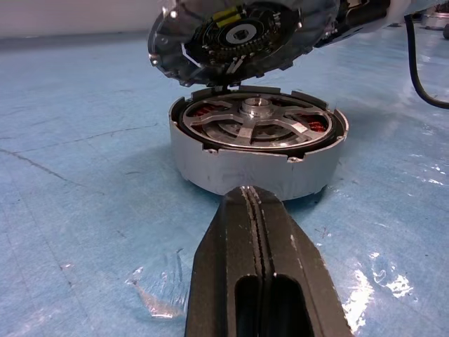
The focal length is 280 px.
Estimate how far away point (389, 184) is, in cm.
16.2
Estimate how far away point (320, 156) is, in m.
0.119
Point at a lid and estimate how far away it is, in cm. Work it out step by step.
Location: (209, 42)
Opposite edges: (148, 43), (315, 43)
Size in pixels = 315 - 148 = 167 px
Real size ~ 8.2 cm
Depth = focal length * real size / size in pixels = 280 * 8.2 / 167 = 13.7 cm
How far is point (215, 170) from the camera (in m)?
0.126
